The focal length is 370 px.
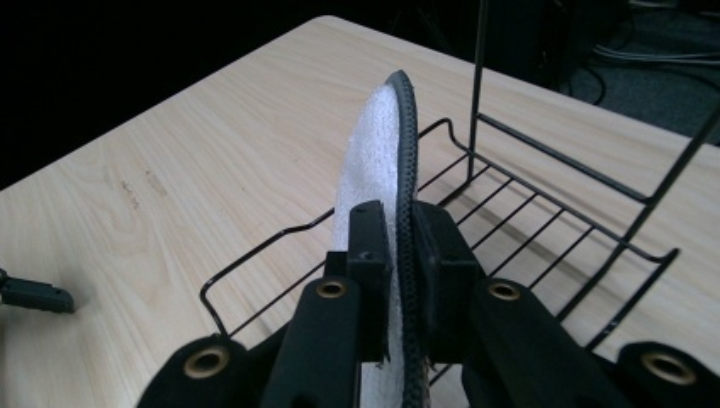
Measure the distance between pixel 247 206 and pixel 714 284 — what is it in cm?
30.8

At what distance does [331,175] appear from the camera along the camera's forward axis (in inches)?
12.23

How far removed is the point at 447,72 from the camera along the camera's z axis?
14.72 inches

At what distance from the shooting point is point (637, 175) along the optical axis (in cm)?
25.3

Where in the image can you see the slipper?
(374, 153)

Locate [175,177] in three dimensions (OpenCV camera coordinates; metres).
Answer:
(-0.174, -0.026, 0.350)

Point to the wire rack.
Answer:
[545,204]

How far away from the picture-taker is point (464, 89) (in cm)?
35.2

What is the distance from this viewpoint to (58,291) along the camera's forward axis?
260 millimetres

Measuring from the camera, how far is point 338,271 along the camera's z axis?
88 mm

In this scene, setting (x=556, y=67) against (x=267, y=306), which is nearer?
(x=267, y=306)

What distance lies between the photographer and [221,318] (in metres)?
0.245

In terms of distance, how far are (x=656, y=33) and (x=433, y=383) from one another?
1.796 meters

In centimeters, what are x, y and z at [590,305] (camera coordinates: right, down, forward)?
(13.0, 5.6, 20.5)

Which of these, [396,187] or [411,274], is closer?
[411,274]

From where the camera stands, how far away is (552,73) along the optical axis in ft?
3.942

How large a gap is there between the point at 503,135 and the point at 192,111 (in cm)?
33.5

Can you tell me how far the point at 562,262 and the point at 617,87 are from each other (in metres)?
1.356

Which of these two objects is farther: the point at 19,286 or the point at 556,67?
the point at 556,67
